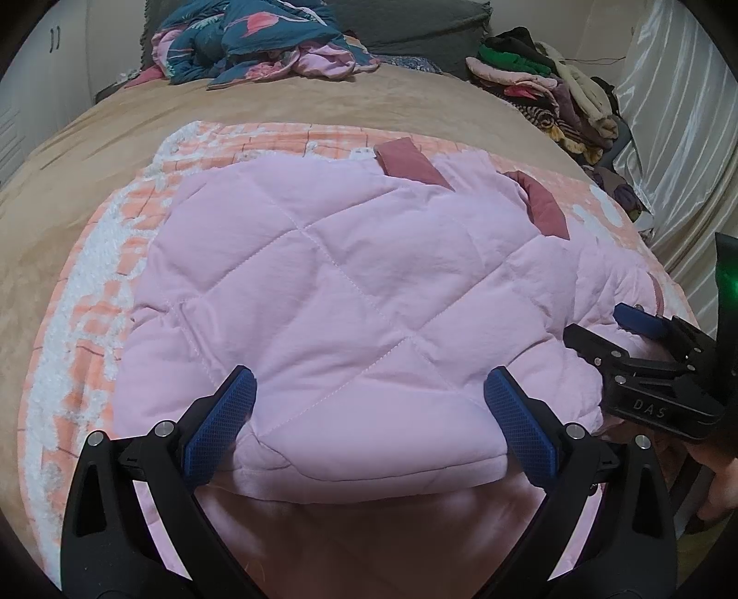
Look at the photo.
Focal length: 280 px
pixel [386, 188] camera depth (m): 0.160
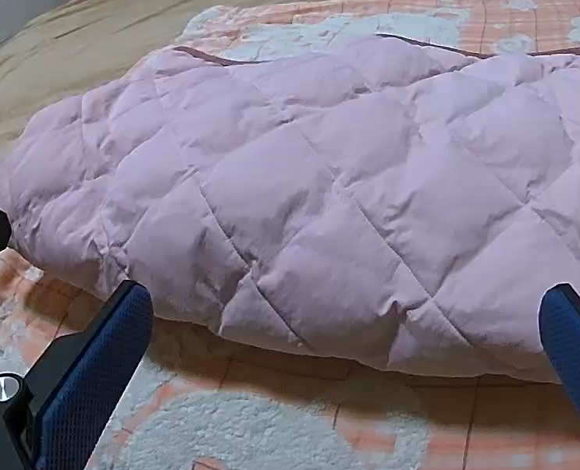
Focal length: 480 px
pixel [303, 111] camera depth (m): 0.319
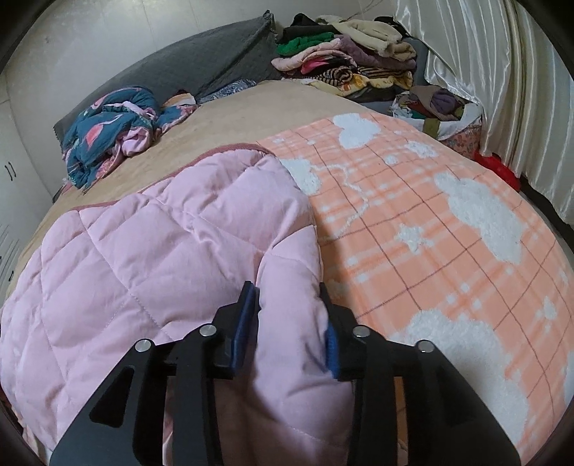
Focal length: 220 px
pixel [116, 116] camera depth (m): 0.712
